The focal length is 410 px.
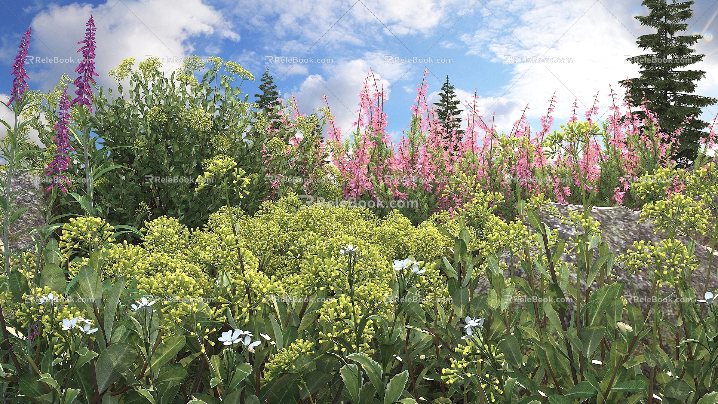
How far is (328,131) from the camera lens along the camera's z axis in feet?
22.0

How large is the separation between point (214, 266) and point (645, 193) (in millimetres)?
2595

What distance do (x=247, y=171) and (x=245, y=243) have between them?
10.1 ft

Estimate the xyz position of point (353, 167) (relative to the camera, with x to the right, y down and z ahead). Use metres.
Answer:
(-0.08, -0.52, 6.16)

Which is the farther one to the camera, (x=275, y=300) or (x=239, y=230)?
(x=239, y=230)

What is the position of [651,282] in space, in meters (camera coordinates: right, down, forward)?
(2.26, 0.63, 3.19)

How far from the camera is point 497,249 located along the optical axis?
2.18 meters

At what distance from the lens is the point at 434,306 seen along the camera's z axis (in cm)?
204

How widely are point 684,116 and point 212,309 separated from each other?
100 feet

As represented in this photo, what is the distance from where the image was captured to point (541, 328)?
178cm

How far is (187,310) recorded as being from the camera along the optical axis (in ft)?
4.80

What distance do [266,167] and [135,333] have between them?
4.17 m

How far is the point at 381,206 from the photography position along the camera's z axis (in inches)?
220

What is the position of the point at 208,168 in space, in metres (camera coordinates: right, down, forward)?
(-0.86, -0.19, 2.36)

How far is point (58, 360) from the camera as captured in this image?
1455 millimetres

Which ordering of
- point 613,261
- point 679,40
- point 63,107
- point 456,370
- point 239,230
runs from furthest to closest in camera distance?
point 679,40 → point 63,107 → point 239,230 → point 613,261 → point 456,370

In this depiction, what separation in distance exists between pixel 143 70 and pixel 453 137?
14.9 feet

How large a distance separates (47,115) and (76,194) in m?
4.29

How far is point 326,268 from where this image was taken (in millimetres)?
1691

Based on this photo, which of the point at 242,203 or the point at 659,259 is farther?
the point at 242,203

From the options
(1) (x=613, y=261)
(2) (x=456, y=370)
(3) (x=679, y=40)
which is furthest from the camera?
(3) (x=679, y=40)

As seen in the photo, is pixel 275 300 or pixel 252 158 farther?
pixel 252 158

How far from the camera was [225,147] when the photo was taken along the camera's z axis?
5.23m
